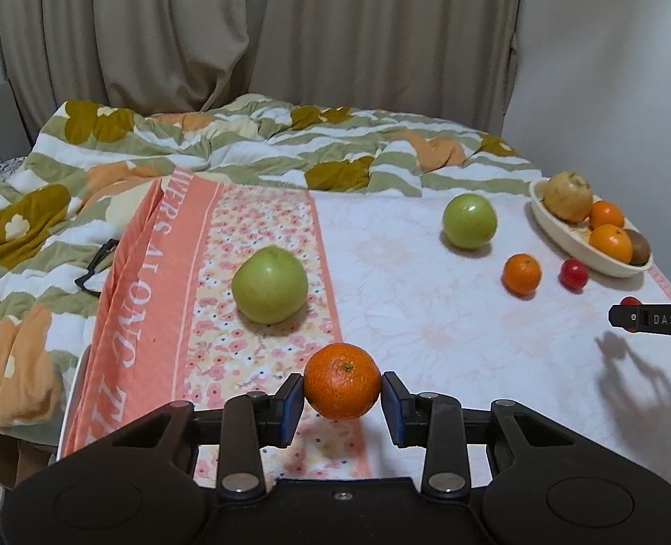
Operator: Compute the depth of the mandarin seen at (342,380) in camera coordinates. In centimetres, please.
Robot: 13.6 centimeters
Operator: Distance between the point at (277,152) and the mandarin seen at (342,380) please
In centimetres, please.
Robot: 79.1 centimeters
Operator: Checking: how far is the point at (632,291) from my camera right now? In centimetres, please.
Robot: 31.2 centimeters
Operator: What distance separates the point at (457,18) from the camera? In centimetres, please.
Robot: 112.5 centimeters
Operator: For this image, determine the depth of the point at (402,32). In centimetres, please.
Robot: 116.4 centimeters
